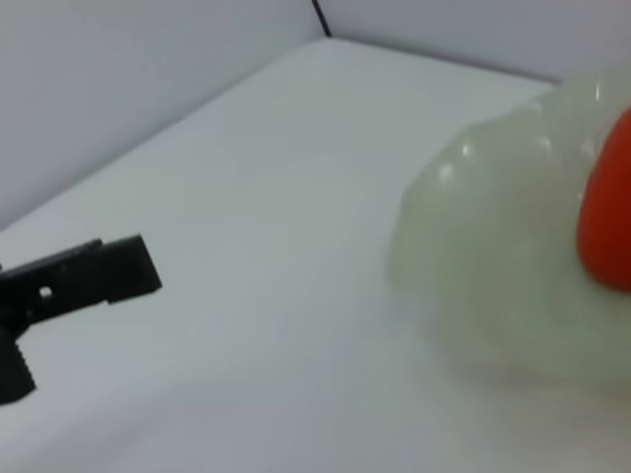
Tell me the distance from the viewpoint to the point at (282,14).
86.3 cm
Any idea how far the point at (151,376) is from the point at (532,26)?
31.4 cm
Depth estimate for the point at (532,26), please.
64.2 cm
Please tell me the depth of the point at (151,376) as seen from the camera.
55.3 cm
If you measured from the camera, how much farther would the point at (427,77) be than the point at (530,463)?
32.1 cm
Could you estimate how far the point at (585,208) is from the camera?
46.4 cm
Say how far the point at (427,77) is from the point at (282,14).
18.6 cm
